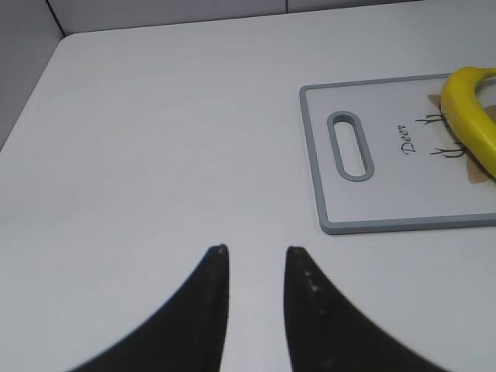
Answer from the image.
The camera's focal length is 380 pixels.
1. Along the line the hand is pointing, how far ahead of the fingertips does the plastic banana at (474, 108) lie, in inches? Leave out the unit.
12.2
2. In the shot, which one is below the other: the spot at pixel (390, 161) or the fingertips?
the fingertips
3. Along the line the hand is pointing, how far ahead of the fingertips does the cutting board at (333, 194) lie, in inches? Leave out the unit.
10.4
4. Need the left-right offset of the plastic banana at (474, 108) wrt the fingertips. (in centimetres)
right: 23.9
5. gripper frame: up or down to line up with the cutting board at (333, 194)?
down
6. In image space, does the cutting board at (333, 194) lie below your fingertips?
no
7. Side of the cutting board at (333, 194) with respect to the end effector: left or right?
right
